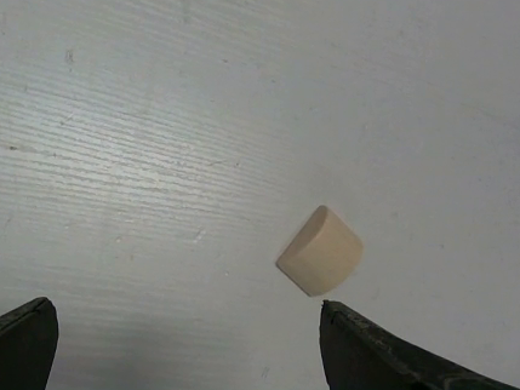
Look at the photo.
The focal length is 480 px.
Does the tan block lie left or right of the jaws? right
How far does the hand need to go straight ahead to be even with the tan block? Report lengths in inches. A rough figure will do. Digits only. 3
